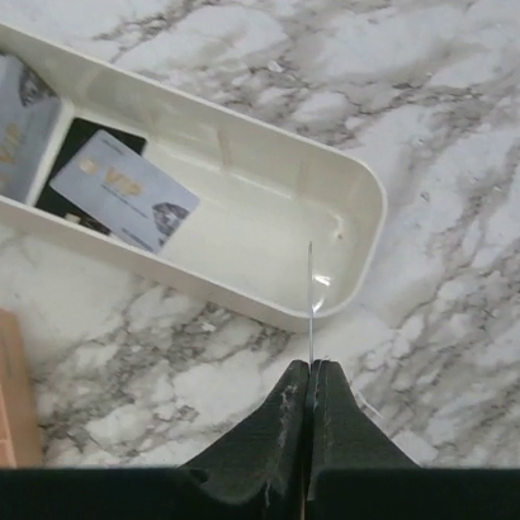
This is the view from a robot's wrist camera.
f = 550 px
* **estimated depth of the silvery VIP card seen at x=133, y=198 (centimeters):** 37.8
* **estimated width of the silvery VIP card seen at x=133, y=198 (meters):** 0.052
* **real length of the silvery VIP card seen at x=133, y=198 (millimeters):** 85
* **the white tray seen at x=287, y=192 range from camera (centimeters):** 39.7
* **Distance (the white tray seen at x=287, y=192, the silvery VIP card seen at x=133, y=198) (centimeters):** 10.6
